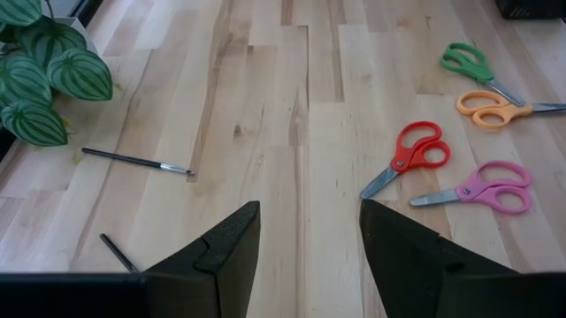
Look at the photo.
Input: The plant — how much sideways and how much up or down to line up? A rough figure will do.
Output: left by 27cm and up by 5cm
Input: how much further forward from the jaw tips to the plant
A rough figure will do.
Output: about 23cm
